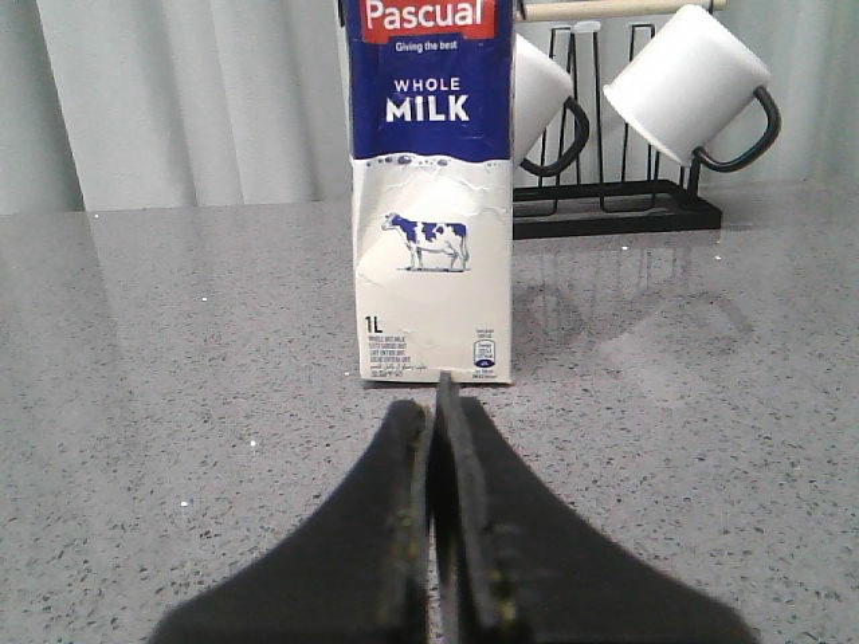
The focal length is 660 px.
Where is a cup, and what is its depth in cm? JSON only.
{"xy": [693, 77], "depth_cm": 47.3}
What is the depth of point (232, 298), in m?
0.45
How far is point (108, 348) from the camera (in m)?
0.39
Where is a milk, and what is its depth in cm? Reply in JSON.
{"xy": [427, 61], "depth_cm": 26.9}
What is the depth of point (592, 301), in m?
0.42
